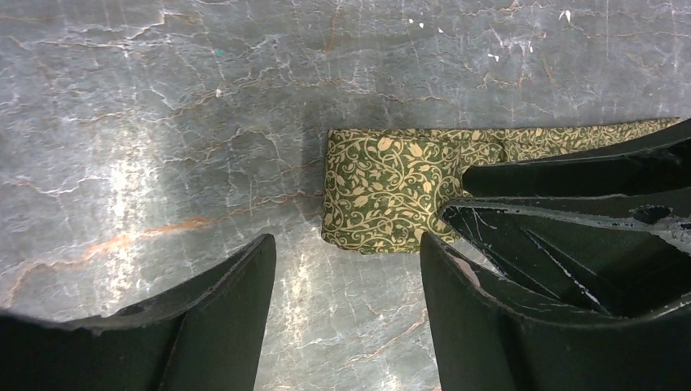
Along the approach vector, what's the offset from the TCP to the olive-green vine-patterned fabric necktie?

approx. 0.03 m

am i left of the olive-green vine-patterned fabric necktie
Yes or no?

yes

